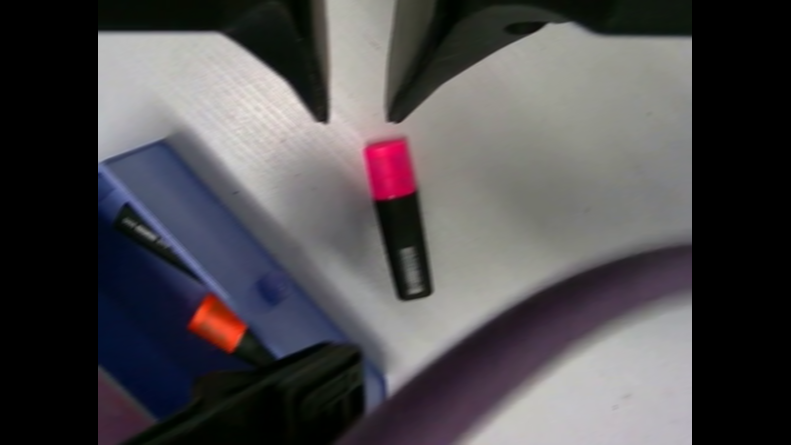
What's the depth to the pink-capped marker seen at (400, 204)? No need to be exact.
28 cm
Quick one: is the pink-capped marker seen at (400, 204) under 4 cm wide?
Yes
